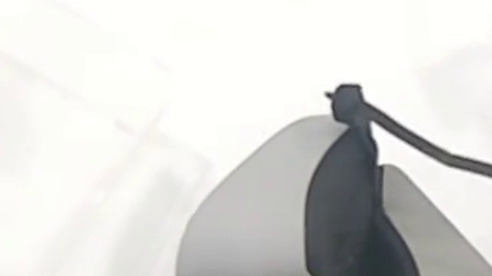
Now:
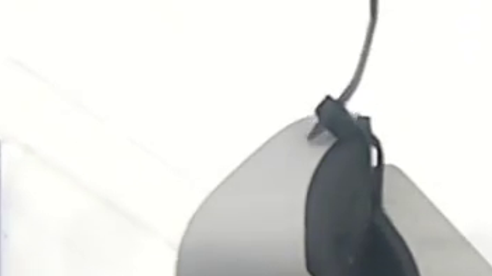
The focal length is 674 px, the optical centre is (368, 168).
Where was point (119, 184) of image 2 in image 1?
[52, 57]
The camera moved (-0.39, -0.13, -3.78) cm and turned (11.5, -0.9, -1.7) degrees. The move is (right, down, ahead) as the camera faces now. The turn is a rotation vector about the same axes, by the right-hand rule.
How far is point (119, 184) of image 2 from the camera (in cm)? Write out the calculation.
Same point in image 1: (52, 57)
Lens distortion: too large to triangulate
Depth ≈ 27.1 cm
